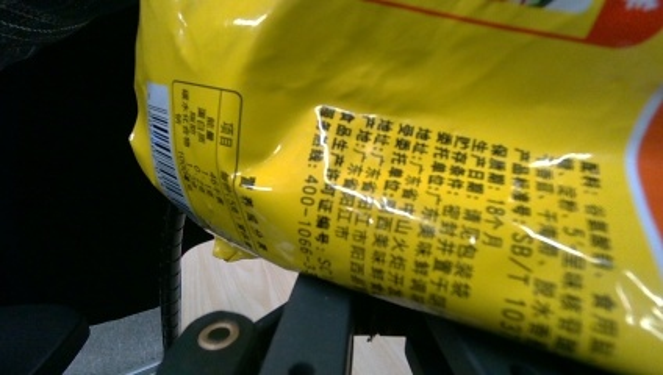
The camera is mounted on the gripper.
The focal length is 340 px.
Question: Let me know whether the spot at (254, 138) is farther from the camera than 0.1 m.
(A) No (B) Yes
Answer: A

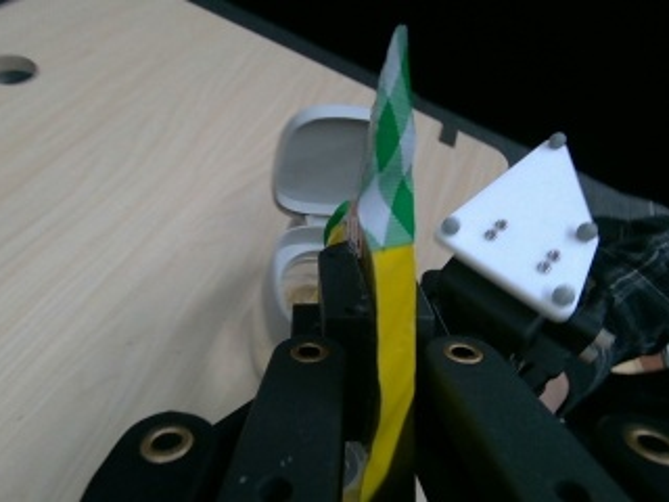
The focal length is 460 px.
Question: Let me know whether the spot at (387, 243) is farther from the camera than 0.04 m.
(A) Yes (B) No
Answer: A

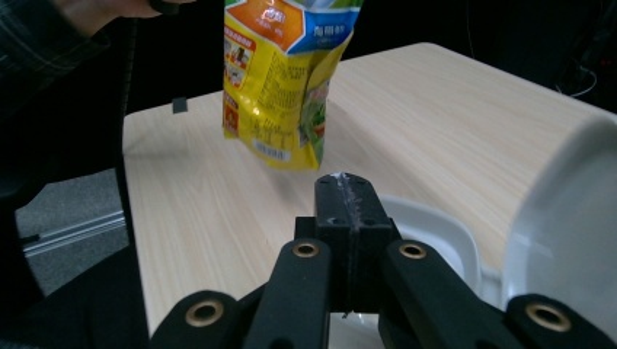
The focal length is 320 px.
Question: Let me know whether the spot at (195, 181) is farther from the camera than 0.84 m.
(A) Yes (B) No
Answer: B

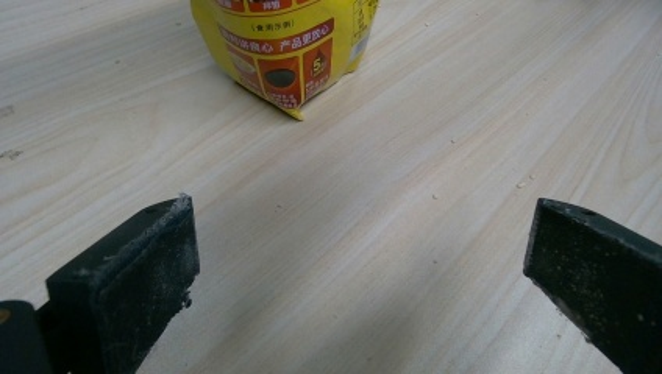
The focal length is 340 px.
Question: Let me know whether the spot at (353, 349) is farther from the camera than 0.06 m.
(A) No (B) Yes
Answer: B

